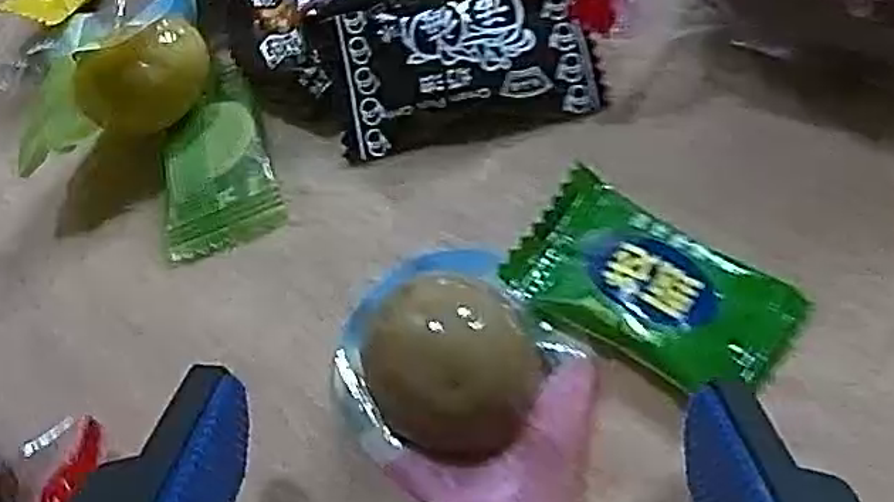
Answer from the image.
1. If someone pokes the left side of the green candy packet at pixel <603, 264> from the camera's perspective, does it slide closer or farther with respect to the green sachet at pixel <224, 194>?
farther
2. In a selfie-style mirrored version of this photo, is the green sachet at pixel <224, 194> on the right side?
yes
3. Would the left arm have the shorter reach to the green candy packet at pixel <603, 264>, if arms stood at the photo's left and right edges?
no
